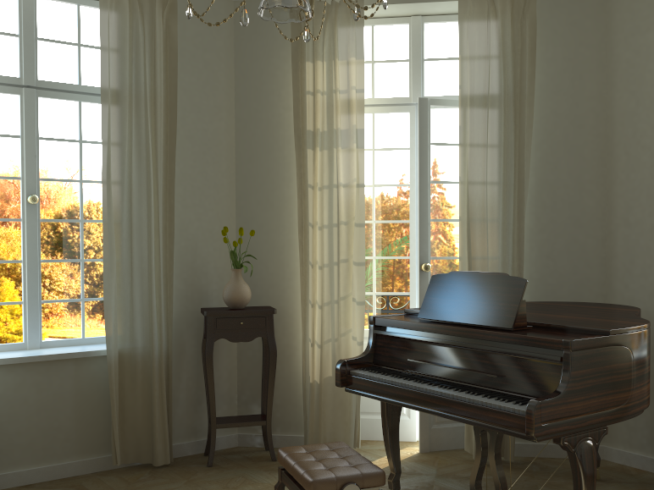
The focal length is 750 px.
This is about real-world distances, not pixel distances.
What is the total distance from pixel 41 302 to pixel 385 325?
2.58m

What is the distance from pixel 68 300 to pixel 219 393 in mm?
1324

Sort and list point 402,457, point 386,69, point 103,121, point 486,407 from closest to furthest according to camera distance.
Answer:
point 486,407, point 103,121, point 402,457, point 386,69

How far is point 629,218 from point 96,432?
13.3 feet

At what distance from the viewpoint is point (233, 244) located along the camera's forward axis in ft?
18.4

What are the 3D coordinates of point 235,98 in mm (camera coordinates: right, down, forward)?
(-714, -1143, 5939)

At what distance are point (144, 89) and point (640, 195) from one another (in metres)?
3.54

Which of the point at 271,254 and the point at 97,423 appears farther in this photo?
the point at 271,254

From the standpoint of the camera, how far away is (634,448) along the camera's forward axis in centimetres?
520

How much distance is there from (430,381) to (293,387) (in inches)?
81.9

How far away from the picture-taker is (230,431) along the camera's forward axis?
5903 millimetres

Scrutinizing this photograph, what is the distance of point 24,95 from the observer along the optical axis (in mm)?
5358

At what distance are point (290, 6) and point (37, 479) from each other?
435 centimetres

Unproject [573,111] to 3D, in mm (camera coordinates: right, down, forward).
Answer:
(1800, -979, 5439)

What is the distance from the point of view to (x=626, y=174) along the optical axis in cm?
525

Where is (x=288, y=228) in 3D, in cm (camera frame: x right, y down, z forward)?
(-30, -12, 586)

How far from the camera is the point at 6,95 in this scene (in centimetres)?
532

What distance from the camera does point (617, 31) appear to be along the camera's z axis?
209 inches

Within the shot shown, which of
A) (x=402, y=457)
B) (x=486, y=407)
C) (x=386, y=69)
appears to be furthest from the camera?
(x=386, y=69)

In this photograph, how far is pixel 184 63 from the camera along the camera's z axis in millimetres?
5707

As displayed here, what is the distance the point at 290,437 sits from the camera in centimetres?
584

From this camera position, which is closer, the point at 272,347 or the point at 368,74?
the point at 272,347

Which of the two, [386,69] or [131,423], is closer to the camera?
[131,423]
